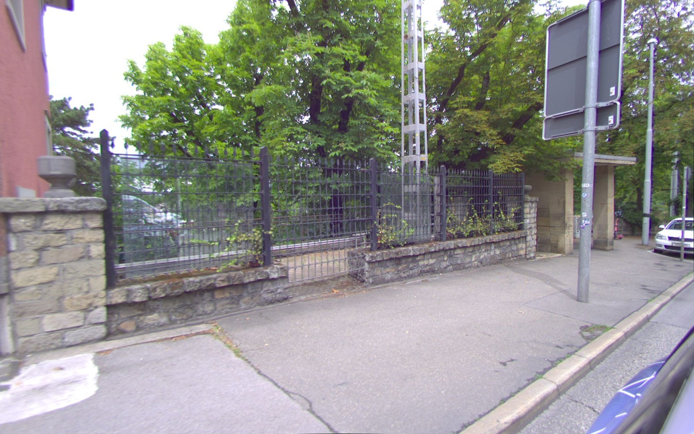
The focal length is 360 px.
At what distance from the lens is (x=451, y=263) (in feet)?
24.8

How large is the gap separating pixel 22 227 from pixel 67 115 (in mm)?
27554

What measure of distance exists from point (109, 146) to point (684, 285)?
33.3 feet

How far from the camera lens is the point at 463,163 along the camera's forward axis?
1200 centimetres

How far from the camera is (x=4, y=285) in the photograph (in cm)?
314

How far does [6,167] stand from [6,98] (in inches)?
27.1

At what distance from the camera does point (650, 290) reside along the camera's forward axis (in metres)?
6.72

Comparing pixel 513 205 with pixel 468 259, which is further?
pixel 513 205

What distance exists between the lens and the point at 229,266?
448 cm

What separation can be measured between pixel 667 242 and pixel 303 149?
14.3 m

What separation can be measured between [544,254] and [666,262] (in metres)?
3.23

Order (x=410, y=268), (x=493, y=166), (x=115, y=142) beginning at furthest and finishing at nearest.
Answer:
(x=493, y=166) → (x=410, y=268) → (x=115, y=142)

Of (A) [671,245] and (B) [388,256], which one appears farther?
(A) [671,245]

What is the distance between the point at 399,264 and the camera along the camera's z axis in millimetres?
6520

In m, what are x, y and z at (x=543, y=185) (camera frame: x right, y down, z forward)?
(7.00, -0.92, 12.49)

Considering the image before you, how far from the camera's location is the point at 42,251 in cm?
324

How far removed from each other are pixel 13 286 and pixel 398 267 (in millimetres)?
5105

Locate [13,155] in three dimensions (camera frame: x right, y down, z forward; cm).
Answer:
(-321, -54, 350)

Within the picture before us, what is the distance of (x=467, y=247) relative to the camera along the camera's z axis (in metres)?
7.92

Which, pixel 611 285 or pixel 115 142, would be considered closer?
pixel 115 142

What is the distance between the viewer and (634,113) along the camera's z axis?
20.5 meters

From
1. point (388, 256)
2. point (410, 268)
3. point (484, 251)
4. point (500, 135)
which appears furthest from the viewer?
point (500, 135)

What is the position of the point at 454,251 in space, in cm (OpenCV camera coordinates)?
(240, 80, 764)
